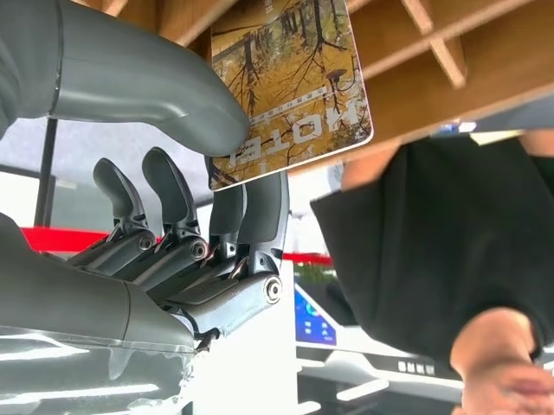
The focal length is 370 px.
Input: In terms of depth, which comes first from the camera: the spot at (394, 171) or the spot at (510, 326)? Use a full sentence.
Output: When the spot at (394, 171) and the spot at (510, 326) are compared by distance to the camera, the closer is the spot at (510, 326).
Input: How far off is the spot at (547, 143) from whoever took this picture? Use a full sentence.
Output: Measured from the camera, the spot at (547, 143) is 66.9 centimeters away.
Input: From the viewpoint of this shot, is the spot at (552, 146) under 140 centimeters away?
Output: Yes
